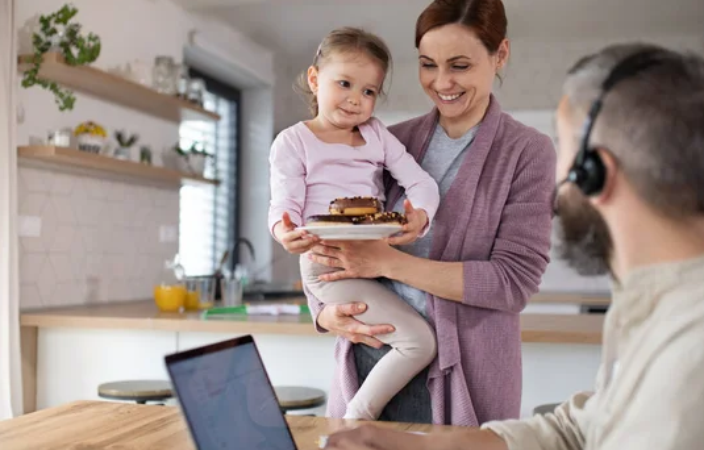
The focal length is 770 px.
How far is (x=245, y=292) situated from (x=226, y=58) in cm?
165

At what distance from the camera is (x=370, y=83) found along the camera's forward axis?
5.85 feet

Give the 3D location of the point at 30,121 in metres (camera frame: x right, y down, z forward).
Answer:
(-1.47, -0.47, 3.48)

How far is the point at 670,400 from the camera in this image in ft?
2.48

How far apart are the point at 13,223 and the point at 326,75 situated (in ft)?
6.31

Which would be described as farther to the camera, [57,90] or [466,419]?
[57,90]

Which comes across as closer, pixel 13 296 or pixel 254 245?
pixel 13 296

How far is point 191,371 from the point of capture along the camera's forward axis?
98cm

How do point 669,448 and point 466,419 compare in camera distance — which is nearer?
point 669,448

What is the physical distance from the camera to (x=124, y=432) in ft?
4.49

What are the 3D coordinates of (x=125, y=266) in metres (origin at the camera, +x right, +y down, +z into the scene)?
(-1.26, 0.23, 4.24)

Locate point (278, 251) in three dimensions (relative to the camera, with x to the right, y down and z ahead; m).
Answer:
(-0.62, 0.23, 6.43)

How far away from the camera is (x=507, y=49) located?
1641 millimetres

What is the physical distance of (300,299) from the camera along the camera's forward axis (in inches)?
185

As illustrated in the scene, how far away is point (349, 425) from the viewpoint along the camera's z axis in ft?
4.65

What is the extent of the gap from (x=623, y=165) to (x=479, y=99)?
81 cm

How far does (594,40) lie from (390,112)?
5.36ft

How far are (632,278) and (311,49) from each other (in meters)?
5.60

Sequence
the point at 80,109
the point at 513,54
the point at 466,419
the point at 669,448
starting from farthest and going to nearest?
the point at 513,54, the point at 80,109, the point at 466,419, the point at 669,448

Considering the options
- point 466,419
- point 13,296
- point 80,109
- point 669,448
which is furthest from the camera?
point 80,109

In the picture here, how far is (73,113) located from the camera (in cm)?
377

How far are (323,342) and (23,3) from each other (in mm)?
2054

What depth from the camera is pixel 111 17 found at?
13.3 feet
